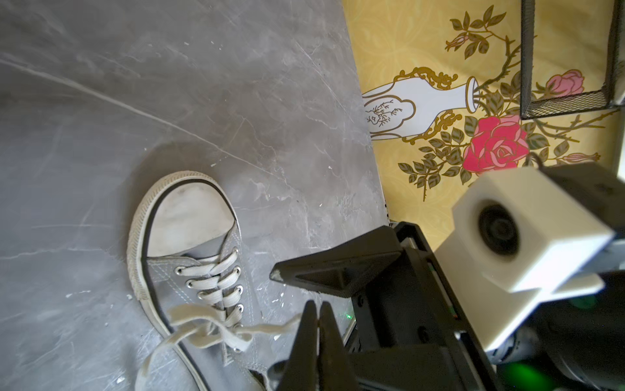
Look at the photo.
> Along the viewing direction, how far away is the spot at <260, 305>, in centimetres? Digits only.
27.5
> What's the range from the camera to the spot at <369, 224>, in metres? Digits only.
0.506
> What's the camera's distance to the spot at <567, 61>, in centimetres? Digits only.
35.7
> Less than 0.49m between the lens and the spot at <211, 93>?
yes
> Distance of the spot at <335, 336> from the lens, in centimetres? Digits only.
7.3
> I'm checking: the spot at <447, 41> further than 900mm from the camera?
no
